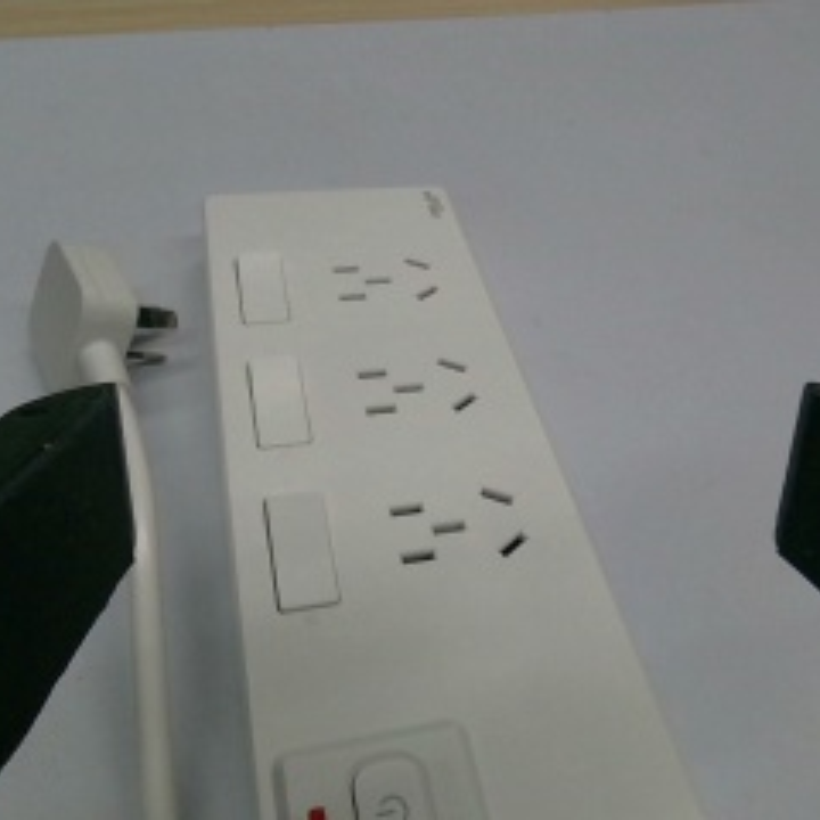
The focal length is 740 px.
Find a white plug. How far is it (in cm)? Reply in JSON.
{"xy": [87, 316], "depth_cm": 19.9}
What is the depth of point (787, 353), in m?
0.264
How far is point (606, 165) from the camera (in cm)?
32.7
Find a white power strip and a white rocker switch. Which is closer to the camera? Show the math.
White power strip: at (452, 705), depth ≈ 15.2 cm
White rocker switch: at (298, 531), depth ≈ 17.3 cm
Comparison: 15.2 < 17.3
Closer to the camera: white power strip
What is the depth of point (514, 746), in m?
0.148
